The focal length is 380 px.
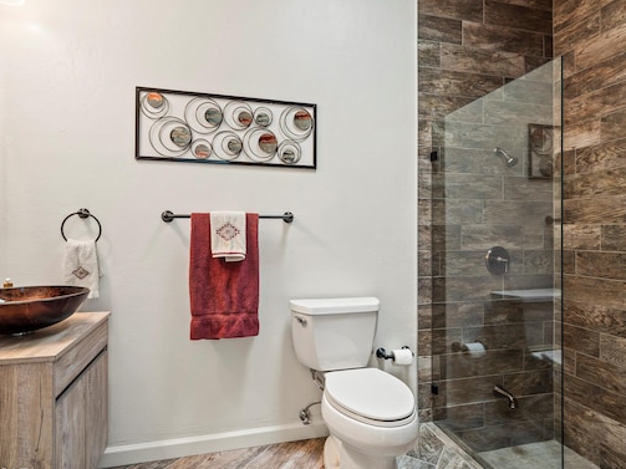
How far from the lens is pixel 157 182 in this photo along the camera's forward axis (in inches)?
73.8

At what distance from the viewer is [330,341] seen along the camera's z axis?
189 centimetres

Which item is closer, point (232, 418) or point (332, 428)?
point (332, 428)

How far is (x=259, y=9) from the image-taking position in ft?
6.52

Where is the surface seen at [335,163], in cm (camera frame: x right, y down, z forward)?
(13, -40, 211)

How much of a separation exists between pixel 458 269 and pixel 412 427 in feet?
3.17

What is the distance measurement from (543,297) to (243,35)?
1920mm

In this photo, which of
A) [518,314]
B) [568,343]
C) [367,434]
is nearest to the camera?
[367,434]

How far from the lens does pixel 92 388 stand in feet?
5.05

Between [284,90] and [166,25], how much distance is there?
65cm

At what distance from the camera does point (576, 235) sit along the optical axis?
2098 mm

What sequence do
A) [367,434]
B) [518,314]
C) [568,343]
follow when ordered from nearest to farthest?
[367,434] < [518,314] < [568,343]

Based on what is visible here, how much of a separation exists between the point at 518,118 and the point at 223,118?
1.40 metres

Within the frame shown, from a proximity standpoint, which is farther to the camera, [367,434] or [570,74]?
[570,74]

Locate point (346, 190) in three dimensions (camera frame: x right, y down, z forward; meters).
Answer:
(0.19, -0.24, 2.12)

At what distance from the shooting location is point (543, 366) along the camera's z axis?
65.2 inches

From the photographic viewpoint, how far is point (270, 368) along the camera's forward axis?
79.6 inches

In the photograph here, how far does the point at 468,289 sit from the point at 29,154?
2.25 meters

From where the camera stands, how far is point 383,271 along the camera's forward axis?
2176 millimetres

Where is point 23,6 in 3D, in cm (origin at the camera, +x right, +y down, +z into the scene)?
(-131, -103, 173)

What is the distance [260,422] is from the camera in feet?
6.60

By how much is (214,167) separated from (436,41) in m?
1.47
